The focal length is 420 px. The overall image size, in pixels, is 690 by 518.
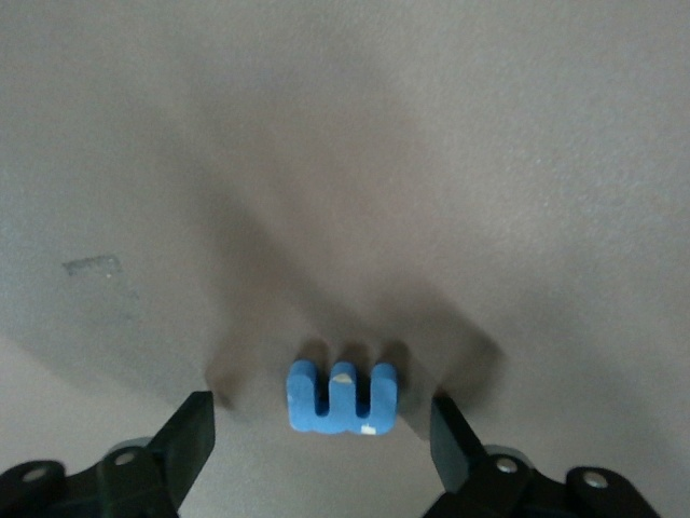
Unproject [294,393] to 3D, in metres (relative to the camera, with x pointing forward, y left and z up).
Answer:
(0.134, 0.017, -0.042)

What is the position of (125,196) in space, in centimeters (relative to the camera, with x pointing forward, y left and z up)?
(12.3, 6.6, 2.0)

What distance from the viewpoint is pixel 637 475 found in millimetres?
141

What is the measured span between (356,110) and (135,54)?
60 millimetres

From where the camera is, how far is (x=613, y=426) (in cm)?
13.5

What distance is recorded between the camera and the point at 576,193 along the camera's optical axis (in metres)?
0.11

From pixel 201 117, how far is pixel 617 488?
13.9 centimetres

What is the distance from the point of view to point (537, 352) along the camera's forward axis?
129 mm

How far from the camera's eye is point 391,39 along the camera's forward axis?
4.04 inches

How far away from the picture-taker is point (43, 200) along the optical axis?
4.96 inches

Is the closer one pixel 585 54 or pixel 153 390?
pixel 585 54

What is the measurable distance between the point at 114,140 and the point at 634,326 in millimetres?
161

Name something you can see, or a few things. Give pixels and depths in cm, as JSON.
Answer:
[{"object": "blue three-pronged letter", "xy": [343, 397], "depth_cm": 13.3}]

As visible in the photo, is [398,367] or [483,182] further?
[398,367]

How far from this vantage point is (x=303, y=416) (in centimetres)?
13.7

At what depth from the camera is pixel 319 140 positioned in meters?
0.11

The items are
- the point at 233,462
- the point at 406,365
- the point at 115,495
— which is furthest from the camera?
the point at 233,462

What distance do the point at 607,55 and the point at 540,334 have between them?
7.6cm
